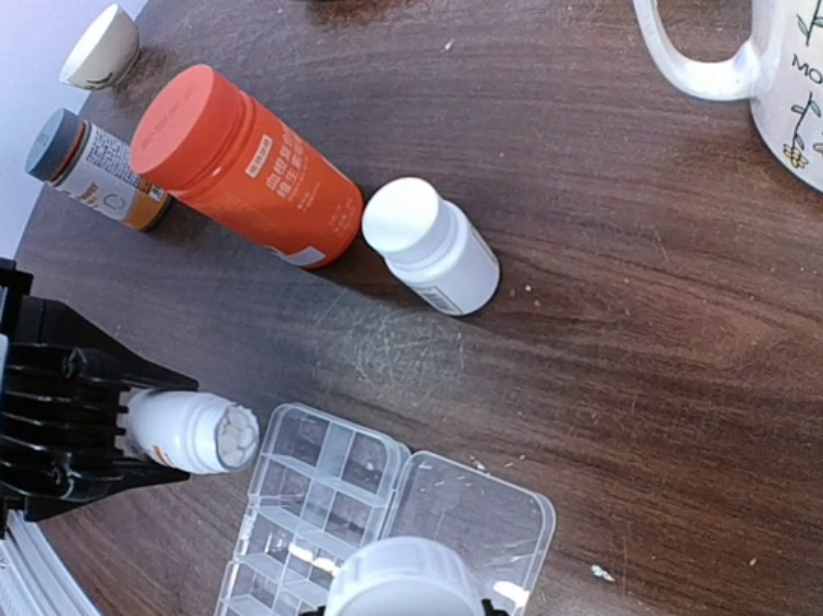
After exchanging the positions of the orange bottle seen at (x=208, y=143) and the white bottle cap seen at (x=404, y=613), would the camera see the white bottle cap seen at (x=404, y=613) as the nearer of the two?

no

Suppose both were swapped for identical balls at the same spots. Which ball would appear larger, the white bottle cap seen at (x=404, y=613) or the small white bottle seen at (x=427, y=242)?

the white bottle cap

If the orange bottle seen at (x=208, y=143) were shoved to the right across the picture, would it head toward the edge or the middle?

the middle

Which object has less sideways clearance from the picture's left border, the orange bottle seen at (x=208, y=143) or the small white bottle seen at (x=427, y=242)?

the orange bottle

